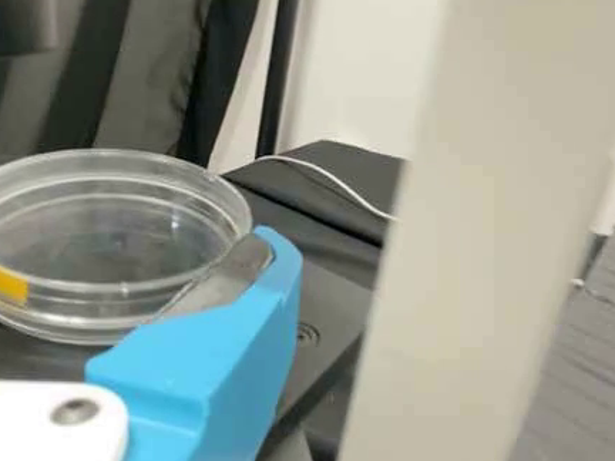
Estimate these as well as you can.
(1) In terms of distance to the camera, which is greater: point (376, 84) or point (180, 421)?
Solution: point (376, 84)
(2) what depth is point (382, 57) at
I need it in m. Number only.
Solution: 0.880
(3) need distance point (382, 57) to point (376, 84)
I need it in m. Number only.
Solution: 0.039
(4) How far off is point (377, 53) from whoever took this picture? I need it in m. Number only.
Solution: 0.880
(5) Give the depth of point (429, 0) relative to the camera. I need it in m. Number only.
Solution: 0.816
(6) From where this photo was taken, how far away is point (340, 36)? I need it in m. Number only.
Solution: 0.902
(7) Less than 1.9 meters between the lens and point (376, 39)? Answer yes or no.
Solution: yes
